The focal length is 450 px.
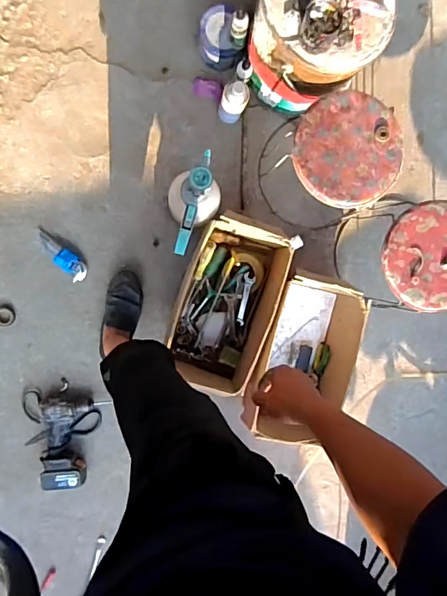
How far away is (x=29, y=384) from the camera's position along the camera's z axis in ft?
4.112

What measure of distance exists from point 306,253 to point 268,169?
259 mm

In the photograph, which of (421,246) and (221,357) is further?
(221,357)

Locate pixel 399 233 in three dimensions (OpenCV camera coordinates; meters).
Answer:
(0.411, -0.151, 1.059)

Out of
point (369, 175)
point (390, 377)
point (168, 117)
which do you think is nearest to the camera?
point (369, 175)

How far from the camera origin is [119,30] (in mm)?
1196

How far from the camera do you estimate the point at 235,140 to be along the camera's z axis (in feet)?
4.110

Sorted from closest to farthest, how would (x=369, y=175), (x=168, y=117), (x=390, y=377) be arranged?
(x=369, y=175)
(x=168, y=117)
(x=390, y=377)

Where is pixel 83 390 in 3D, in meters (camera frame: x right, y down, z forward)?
(-0.386, 0.256, 1.248)

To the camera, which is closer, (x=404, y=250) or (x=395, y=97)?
(x=404, y=250)

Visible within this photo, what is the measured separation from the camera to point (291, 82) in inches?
40.97

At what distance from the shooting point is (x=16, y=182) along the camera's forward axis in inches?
46.93

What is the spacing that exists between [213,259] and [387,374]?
633mm

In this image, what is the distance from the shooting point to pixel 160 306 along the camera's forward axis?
4.210ft

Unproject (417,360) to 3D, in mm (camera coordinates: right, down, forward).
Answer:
(590, 189, 1371)

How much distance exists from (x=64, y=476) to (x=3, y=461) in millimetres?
190

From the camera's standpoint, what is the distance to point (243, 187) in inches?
50.03

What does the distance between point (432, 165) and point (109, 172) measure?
91.5 centimetres

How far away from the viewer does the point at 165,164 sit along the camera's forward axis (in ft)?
4.106

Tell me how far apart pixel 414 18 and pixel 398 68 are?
133 mm

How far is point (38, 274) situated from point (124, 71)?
586 millimetres

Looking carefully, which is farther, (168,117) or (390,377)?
(390,377)

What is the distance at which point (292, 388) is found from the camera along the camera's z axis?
611 mm
